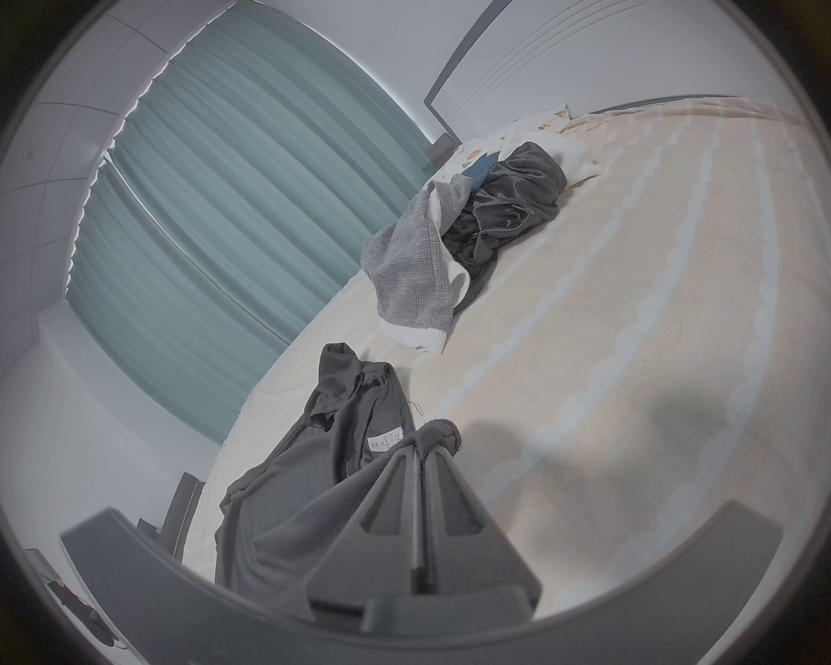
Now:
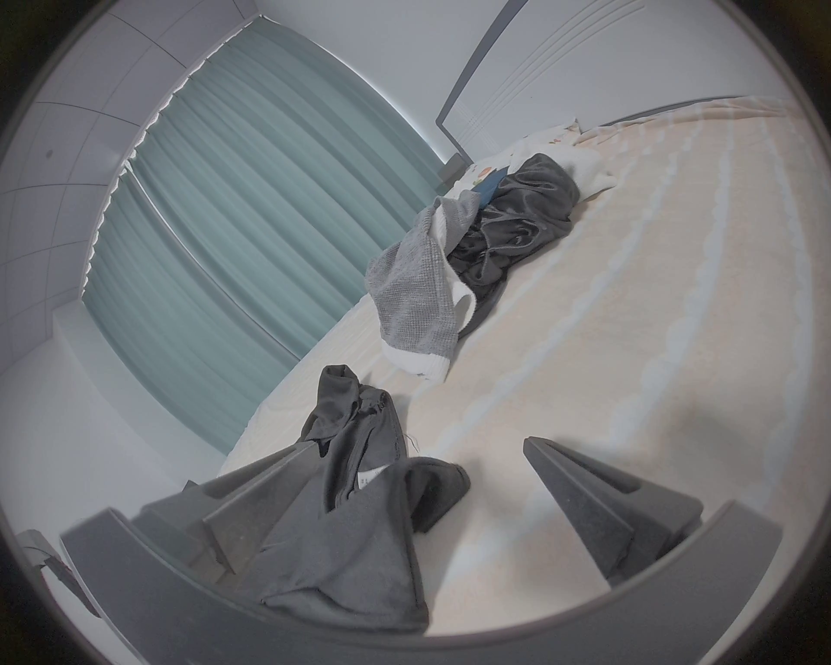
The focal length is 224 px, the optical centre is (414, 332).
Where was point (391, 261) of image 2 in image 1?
[386, 242]
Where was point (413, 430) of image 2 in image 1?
[416, 397]
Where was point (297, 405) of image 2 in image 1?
[293, 387]
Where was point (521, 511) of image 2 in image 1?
[518, 455]
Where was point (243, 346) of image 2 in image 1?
[231, 333]
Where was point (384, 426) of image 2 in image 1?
[387, 396]
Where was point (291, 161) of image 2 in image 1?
[276, 142]
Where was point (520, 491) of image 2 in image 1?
[516, 438]
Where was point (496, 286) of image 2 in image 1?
[487, 266]
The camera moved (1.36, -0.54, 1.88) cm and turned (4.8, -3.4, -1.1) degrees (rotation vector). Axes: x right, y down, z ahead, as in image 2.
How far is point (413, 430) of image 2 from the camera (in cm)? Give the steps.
Same point in image 1: (416, 397)
Lens distortion: small
Without the rotation = (416, 397) rotated by (-4.8, 3.4, 1.1) degrees = (428, 418)
Shift in x = 428 - 413 = 15 px
Pixels from centre = 428 - 414 = 14 px
Depth = (focal length * move right - pixels from centre * move ahead) / shift = (224 * 1.36 - 14 * 1.88) / 15 = (304.64 - 26.32) / 15 = 278.32 / 15 = 18.6 cm
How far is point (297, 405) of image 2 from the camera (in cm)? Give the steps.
Same point in image 1: (293, 387)
Lens distortion: too large to triangulate
Estimated depth ≈ 53.2 cm
